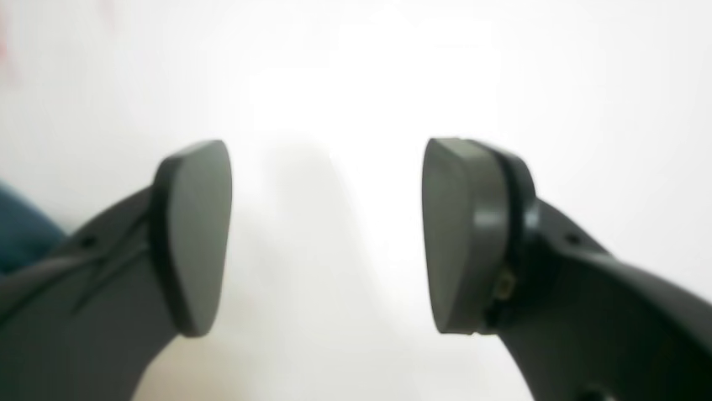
Roughly how far is the surface at 508,326 from the surface at 249,126 in the actual scene? Answer: 15.3 centimeters
How far away from the viewer does the surface at 519,62 sit? Answer: 19.5 centimeters
Depth ordering question: the surface at 528,297 in front of the surface at 672,53 relative to the camera? Yes or no? Answer: yes
